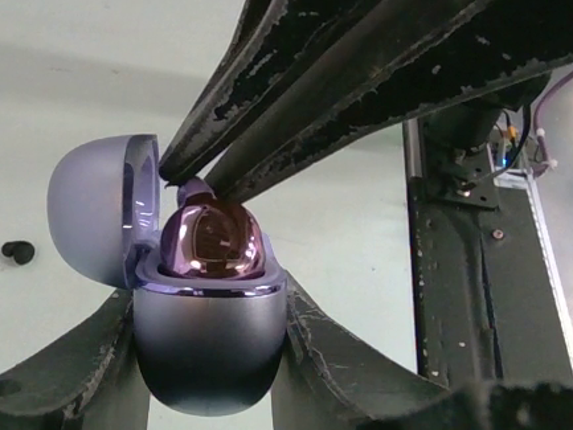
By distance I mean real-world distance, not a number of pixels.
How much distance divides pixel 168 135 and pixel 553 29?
21.03 inches

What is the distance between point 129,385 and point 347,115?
6.1 cm

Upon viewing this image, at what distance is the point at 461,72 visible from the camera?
7.8 centimetres

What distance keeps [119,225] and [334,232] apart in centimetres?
44.7

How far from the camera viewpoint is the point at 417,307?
499mm

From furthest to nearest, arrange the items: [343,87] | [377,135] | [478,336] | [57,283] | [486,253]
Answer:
[377,135] > [486,253] > [478,336] > [57,283] > [343,87]

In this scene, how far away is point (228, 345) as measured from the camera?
0.096 m

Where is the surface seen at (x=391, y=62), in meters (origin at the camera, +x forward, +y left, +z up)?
(0.078, -0.014, 0.020)

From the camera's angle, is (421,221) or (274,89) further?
(421,221)

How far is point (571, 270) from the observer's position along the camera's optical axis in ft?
1.809

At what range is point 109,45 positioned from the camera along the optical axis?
658mm

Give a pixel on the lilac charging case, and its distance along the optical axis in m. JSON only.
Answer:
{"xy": [208, 352], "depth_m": 0.096}

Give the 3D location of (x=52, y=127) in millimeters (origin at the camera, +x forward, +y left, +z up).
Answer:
(558, 240, 90)

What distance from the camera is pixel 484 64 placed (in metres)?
0.077

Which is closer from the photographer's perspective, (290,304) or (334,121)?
(334,121)

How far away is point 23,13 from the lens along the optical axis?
67.3 cm

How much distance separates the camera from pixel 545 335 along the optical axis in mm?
495

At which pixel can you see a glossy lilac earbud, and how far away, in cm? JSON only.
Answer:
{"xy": [213, 242], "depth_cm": 10.0}

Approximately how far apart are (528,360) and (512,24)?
0.459 meters
